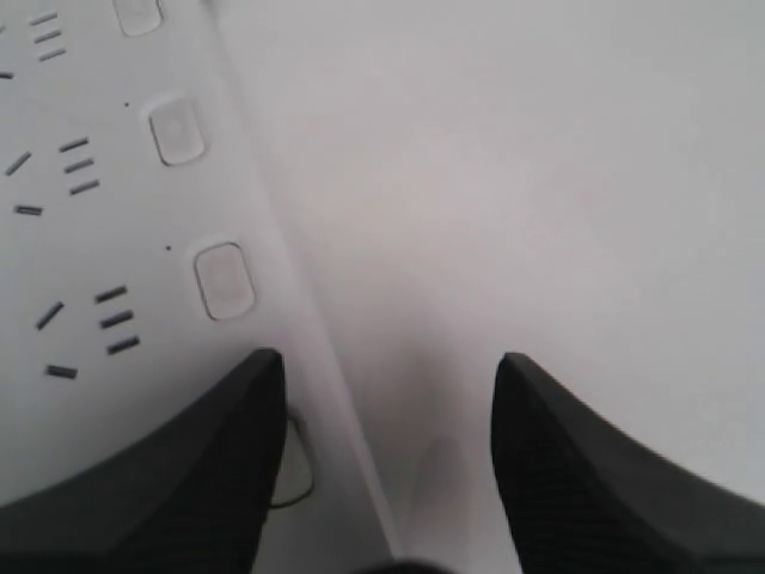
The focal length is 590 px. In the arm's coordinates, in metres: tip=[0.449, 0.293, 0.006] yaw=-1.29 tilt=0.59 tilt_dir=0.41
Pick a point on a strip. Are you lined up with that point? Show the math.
Strip: pixel (73, 238)
Spot straight below the gripper: (393, 422)
Error right in the picture ~ -0.070 m
Error up in the picture ~ 0.040 m
Picture right, in the arm's axes = (cos(yaw), sin(yaw)) = (cos(-1.29), sin(-1.29)) = (0.277, -0.961)
Picture up, in the arm's axes = (-sin(yaw), cos(yaw)) = (0.961, 0.277)
Move = error right * picture right + error up * picture up = -0.070 * (0.277, -0.961) + 0.040 * (0.961, 0.277) = (0.019, 0.078) m
Target = tip + move = (0.449, 0.293) + (0.019, 0.078) = (0.468, 0.371) m
Length of the move = sqrt(0.019**2 + 0.078**2) = 0.080 m
Lined up (within 0.02 m)? 0.080 >= 0.02, so no
